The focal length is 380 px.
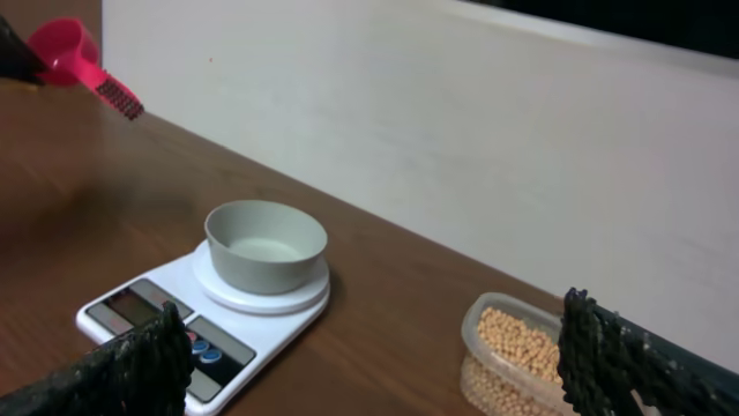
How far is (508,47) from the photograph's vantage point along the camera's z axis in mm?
549

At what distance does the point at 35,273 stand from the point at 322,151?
1.503 ft

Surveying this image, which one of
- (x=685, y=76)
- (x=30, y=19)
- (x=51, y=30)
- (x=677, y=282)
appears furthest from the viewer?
(x=30, y=19)

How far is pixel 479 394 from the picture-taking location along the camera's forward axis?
339 mm

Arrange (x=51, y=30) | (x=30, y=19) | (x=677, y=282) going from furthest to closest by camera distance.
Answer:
(x=30, y=19) > (x=677, y=282) > (x=51, y=30)

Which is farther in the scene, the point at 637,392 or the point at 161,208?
the point at 161,208

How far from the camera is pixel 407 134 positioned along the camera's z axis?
0.640 m

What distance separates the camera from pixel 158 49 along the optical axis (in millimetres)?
818

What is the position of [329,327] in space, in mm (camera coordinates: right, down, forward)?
(-38, 127, 393)

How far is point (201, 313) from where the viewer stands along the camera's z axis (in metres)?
0.335

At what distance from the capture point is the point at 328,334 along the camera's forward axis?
383mm

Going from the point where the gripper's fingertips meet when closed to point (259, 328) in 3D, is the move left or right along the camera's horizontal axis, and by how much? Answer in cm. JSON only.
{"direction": "left", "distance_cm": 9.5}

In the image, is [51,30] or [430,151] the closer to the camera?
[51,30]

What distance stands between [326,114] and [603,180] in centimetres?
46.4

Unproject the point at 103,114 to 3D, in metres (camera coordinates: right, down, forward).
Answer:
(-0.574, -0.199, 0.812)

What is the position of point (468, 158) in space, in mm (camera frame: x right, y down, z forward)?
(167, -77, 610)

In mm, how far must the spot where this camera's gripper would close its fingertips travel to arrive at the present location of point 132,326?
300

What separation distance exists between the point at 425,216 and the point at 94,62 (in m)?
0.503

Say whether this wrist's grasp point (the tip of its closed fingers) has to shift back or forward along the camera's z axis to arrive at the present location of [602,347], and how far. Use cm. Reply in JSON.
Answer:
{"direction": "back", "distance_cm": 2.1}

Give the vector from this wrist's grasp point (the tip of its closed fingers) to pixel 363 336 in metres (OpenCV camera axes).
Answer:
(-0.002, 0.102, 0.298)

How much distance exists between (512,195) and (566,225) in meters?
0.092

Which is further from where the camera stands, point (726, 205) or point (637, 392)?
point (726, 205)

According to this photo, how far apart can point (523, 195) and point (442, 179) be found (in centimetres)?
13.0

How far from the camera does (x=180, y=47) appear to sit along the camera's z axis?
794mm

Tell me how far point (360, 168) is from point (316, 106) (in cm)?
14.1

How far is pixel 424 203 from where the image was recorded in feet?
2.161

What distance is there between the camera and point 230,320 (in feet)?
1.102
